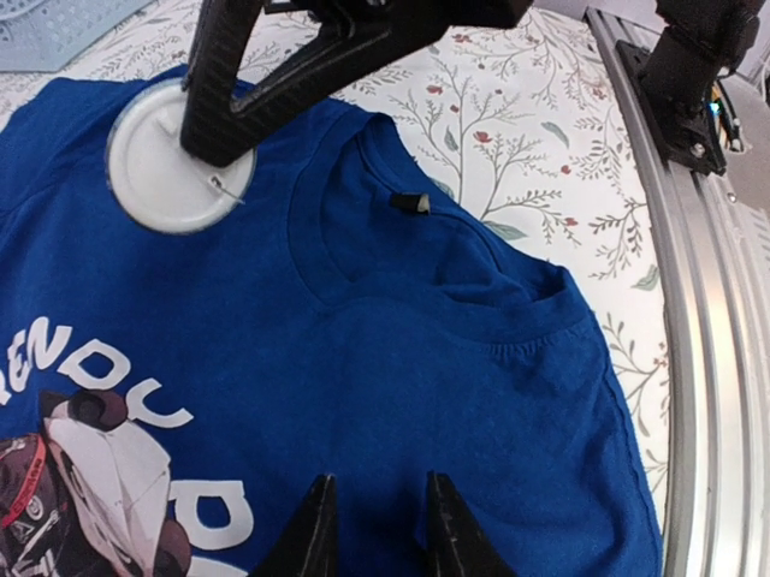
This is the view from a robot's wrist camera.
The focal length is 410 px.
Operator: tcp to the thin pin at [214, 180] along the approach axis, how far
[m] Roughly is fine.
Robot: 0.04 m
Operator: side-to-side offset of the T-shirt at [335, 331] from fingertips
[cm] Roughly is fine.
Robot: 2 cm left
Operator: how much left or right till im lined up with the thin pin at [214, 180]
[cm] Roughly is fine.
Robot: 5 cm left
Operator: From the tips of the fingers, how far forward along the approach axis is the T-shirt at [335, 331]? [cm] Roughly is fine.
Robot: 8 cm
